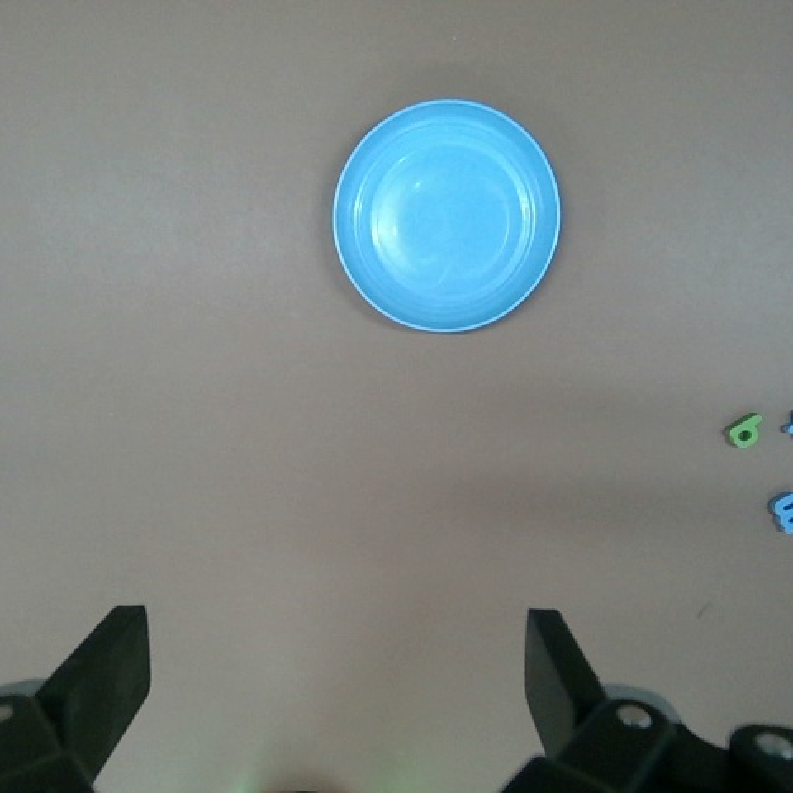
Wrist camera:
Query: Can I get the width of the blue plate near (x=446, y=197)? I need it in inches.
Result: approximately 7.8 inches
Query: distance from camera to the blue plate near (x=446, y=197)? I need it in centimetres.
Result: approximately 57.9 centimetres
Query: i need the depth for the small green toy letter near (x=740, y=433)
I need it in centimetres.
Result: approximately 60.3 centimetres
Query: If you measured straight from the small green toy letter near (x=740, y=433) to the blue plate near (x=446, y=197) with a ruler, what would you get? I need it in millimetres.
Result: approximately 355 millimetres
